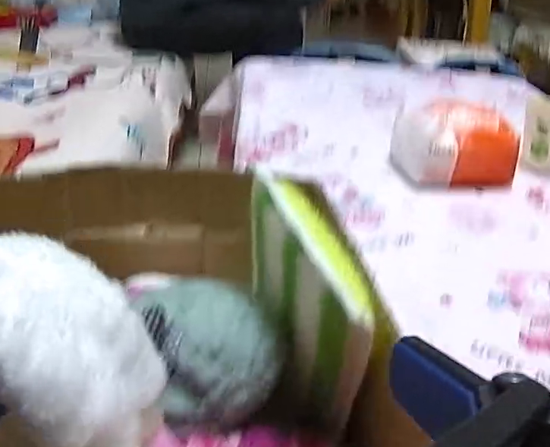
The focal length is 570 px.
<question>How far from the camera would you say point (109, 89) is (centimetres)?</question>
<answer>96.1 cm.</answer>
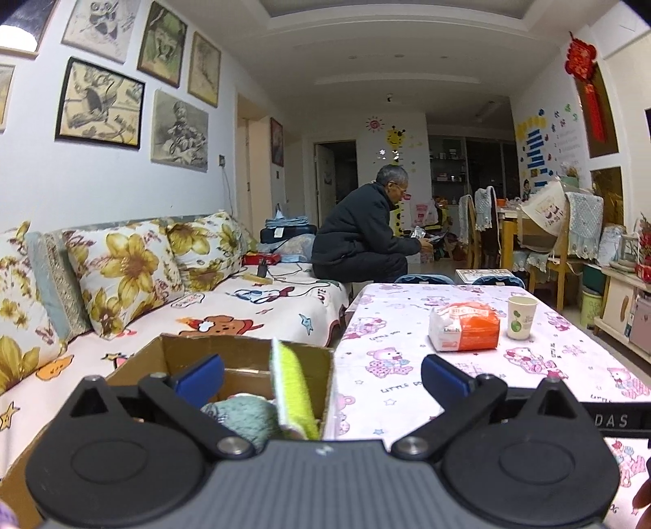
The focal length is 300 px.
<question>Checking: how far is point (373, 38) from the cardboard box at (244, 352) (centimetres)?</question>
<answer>233.4 cm.</answer>
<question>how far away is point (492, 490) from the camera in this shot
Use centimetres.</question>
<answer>4.1 cm.</answer>
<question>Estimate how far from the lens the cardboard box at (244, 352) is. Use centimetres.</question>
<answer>27.0 cm.</answer>
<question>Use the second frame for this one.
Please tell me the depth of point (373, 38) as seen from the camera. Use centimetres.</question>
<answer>163.7 cm.</answer>
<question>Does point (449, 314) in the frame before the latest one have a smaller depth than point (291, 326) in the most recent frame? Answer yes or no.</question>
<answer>Yes.</answer>
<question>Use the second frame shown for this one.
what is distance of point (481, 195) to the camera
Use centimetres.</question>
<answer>178.0 cm.</answer>
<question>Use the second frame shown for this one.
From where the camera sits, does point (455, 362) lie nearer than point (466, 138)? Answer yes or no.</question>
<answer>Yes.</answer>
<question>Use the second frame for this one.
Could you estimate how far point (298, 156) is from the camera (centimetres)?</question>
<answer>348.3 cm.</answer>
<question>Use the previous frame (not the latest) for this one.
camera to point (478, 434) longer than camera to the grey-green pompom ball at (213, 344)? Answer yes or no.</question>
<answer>No.</answer>
